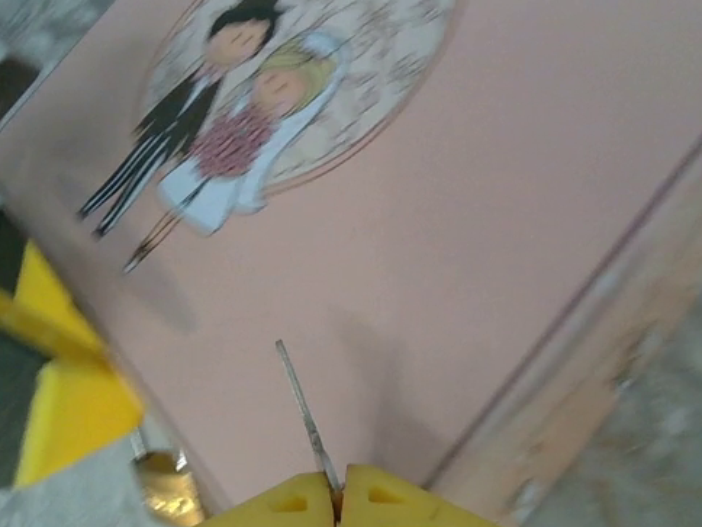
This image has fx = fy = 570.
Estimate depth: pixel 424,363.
That's 11.1 centimetres.
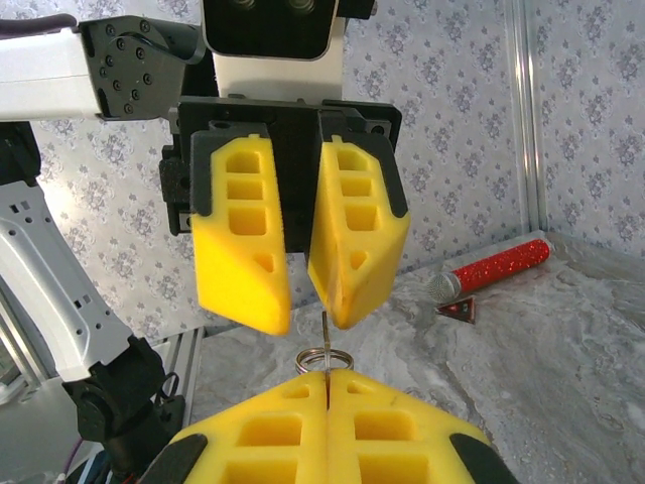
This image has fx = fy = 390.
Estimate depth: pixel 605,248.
That's 67.3 centimetres.
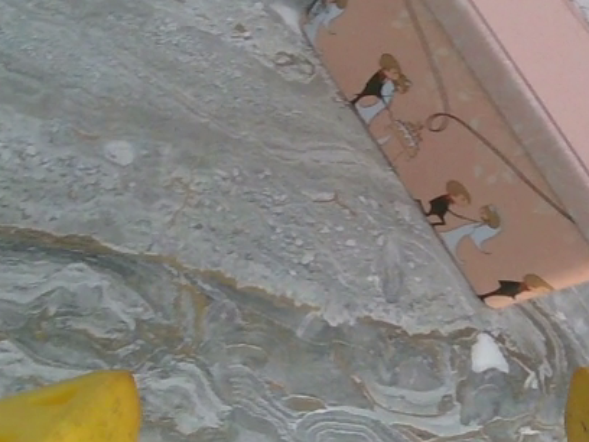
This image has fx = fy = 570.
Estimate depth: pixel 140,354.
That's 19.5 centimetres.
